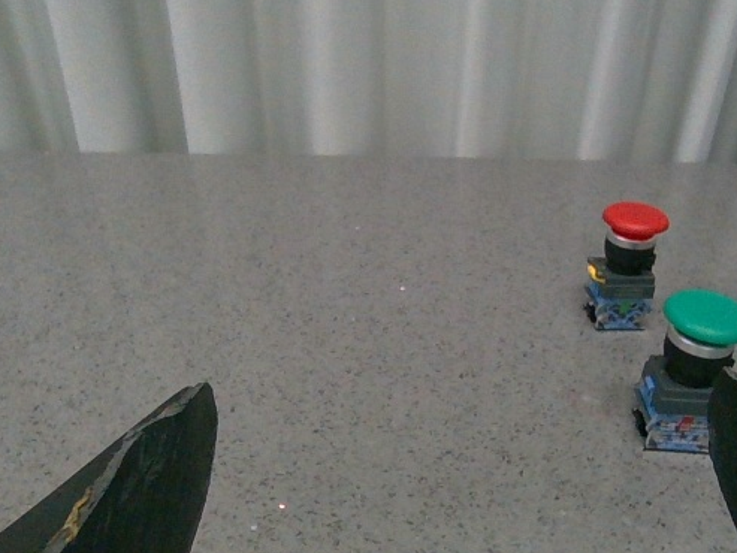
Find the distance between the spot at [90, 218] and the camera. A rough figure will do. 53 cm
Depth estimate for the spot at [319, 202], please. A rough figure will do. 57 cm
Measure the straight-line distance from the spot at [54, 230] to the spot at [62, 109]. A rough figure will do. 26 cm
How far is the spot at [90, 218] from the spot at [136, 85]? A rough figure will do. 23 cm
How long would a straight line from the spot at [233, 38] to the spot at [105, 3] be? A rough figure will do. 14 cm
